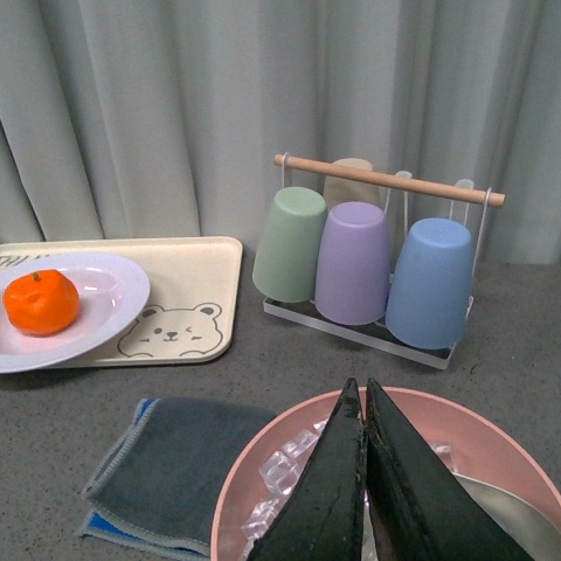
The longest measurement of the pale green cup is around 12.2 centimetres.
